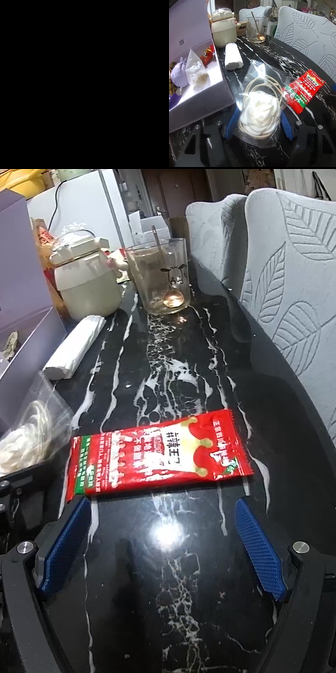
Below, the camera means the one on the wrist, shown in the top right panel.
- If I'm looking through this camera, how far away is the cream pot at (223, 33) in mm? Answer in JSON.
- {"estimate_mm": 219}
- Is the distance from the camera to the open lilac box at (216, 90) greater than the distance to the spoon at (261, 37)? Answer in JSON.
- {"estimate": false}
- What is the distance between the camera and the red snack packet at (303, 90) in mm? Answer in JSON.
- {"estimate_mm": 130}
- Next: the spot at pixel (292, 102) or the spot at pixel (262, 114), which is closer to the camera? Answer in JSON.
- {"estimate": "spot at pixel (262, 114)"}
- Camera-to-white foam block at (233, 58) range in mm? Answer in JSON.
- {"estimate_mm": 184}
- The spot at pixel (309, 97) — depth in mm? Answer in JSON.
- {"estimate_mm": 119}
